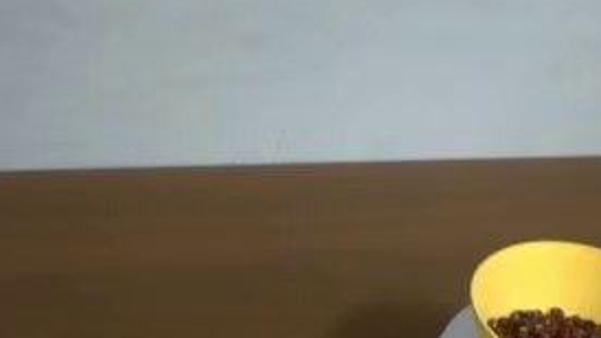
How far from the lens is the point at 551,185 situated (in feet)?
2.174

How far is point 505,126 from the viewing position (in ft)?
2.276

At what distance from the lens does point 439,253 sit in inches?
21.63

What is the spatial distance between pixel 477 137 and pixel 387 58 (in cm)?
13.0

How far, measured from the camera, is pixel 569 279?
406 mm

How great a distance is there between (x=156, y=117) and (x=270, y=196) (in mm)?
119

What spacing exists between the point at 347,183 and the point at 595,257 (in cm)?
28.0

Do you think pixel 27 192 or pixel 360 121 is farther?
pixel 360 121

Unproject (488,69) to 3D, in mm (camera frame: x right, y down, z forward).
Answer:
(180, -95, 663)

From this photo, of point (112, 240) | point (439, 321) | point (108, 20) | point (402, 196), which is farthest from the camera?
point (402, 196)

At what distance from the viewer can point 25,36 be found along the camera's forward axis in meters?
0.585

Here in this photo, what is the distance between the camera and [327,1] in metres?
0.610

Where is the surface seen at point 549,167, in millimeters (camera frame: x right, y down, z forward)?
(253, -1, 698)

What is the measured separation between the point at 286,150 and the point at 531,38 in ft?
0.839

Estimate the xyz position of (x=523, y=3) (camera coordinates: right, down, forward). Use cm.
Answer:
(20.7, -15.4, 64.0)

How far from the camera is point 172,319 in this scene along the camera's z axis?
467 millimetres

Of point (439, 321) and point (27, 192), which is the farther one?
point (27, 192)

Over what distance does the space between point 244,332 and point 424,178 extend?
0.270 metres

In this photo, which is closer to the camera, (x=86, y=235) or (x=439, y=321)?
(x=439, y=321)

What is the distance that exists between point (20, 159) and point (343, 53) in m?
0.284

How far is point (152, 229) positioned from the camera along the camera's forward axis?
1.836ft

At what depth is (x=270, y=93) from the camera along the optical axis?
0.638m

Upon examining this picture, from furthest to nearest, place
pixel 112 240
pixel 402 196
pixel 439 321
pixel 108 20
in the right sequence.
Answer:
pixel 402 196 → pixel 108 20 → pixel 112 240 → pixel 439 321
